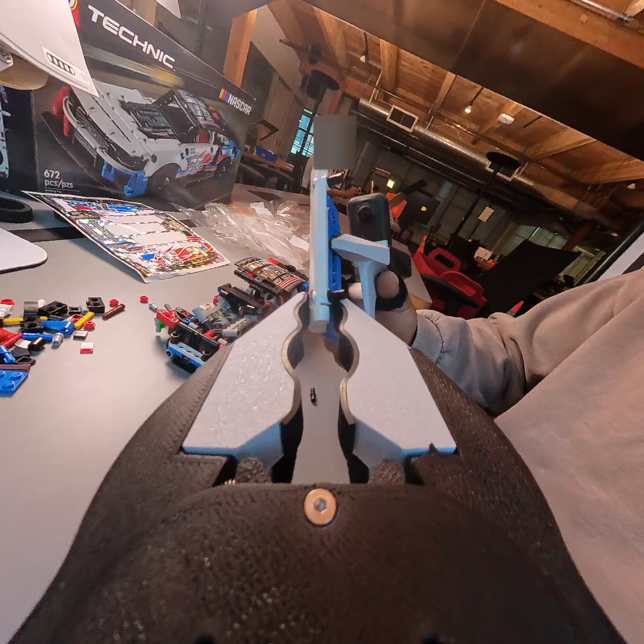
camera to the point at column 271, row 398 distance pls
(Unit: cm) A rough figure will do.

8 centimetres

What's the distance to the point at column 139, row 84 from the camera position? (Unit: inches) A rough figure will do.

16 inches

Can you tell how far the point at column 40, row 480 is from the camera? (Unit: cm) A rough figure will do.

14 centimetres

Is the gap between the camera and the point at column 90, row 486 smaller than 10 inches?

yes

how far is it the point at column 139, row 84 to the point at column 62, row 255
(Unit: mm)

294 millimetres

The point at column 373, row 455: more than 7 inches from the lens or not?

no

